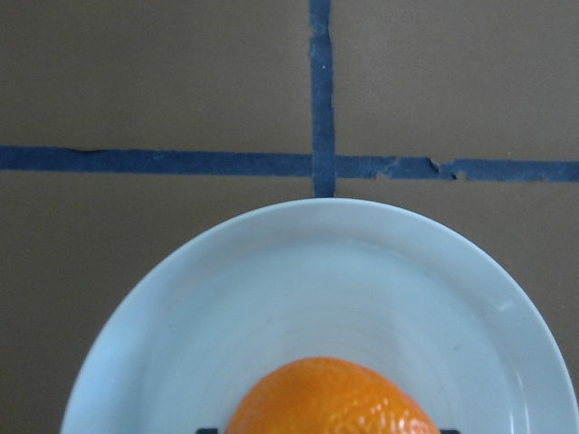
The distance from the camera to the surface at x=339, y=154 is 17.7 cm.
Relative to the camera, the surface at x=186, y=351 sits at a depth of 15.8 cm.
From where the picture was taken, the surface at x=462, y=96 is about 18.7 cm away.
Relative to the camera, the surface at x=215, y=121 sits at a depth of 17.3 cm.
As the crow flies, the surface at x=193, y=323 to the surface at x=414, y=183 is 10.8 cm.
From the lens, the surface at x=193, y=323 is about 15.8 cm away.
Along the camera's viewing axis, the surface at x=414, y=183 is 18.0 cm out.
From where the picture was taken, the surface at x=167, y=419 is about 15.6 cm away.
